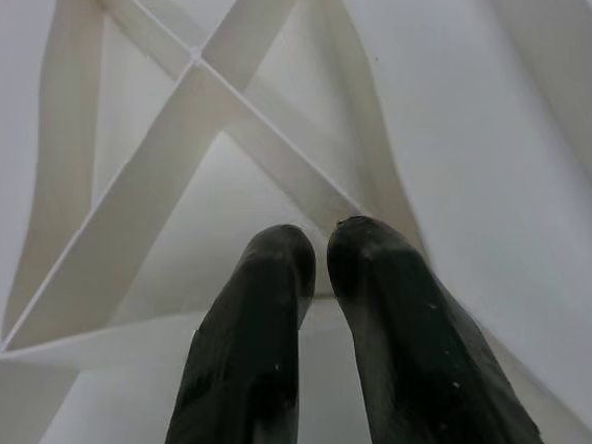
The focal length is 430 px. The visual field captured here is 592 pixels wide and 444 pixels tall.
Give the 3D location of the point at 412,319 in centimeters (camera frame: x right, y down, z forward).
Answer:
(1.7, 1.4, 6.4)

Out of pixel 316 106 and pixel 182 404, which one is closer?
pixel 182 404

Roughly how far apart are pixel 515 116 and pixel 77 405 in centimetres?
15.6

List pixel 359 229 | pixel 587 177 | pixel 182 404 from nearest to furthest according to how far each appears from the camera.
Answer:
pixel 182 404 → pixel 359 229 → pixel 587 177

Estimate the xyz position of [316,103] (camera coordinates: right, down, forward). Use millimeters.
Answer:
(8, -43, 154)

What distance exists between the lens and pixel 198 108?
142mm

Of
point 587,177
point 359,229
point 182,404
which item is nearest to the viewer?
point 182,404

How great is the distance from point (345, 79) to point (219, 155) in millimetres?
54

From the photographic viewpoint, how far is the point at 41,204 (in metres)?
0.11

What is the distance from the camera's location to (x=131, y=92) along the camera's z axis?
0.508ft

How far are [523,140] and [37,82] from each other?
0.487 feet

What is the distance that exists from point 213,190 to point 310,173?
0.03 meters

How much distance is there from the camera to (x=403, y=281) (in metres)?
0.07

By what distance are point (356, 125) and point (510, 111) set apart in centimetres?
4.8

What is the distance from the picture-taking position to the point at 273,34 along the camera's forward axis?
0.506 feet

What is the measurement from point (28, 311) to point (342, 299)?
78 mm

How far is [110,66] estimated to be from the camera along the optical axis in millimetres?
159

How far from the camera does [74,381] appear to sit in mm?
120

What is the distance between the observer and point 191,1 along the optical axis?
0.535 feet

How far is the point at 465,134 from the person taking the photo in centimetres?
12.8

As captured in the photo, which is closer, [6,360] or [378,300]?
[378,300]

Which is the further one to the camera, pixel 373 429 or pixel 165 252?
pixel 165 252

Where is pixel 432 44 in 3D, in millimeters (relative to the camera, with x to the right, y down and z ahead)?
(46, -60, 141)
